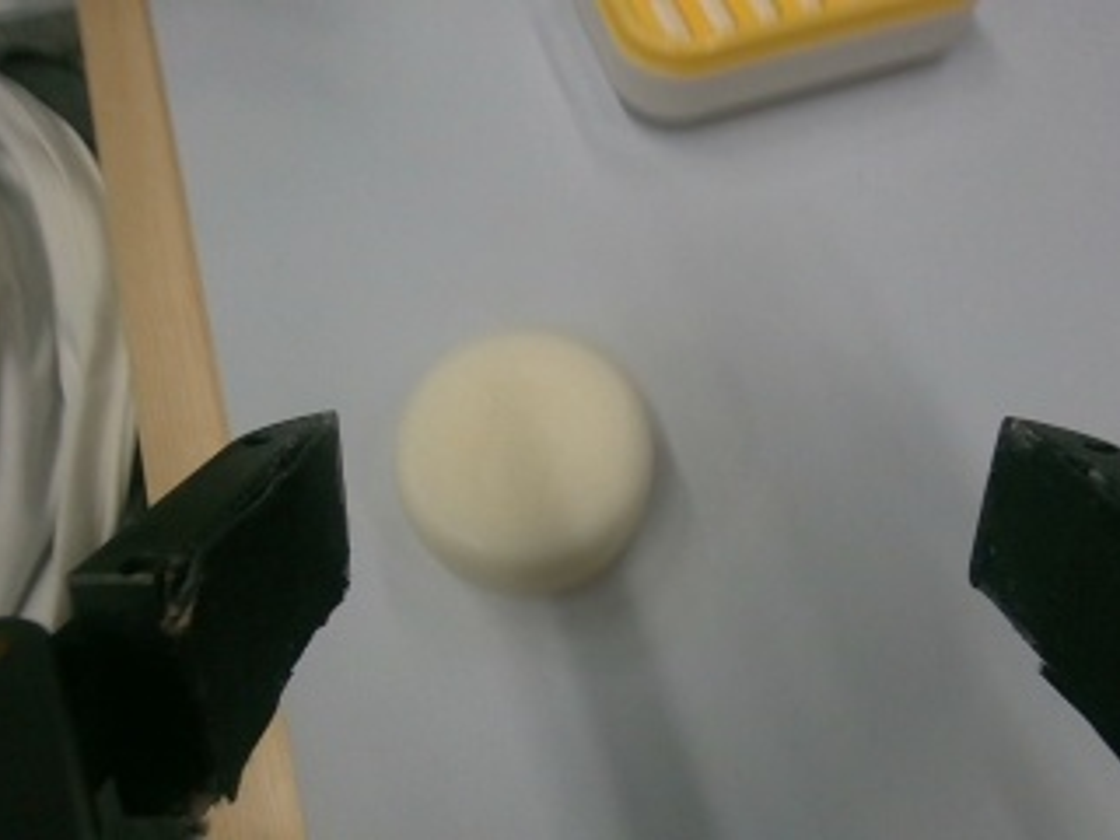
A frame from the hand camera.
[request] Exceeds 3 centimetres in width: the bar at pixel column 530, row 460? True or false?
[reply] true
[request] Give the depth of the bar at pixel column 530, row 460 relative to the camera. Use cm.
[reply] It's roughly 17.9 centimetres from the lens.
